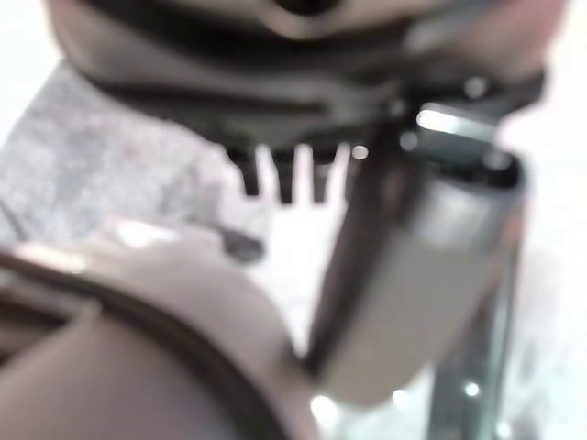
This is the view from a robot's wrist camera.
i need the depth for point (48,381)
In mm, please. It's roughly 66 millimeters from the lens.
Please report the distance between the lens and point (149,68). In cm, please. It's about 4.8 centimeters away.
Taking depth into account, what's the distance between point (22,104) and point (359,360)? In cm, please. It's about 66.8 centimeters.
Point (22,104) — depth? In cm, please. 45.9 centimeters, roughly.
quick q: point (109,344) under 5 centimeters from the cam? nope
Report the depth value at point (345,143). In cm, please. I'd estimate 7.9 centimeters.
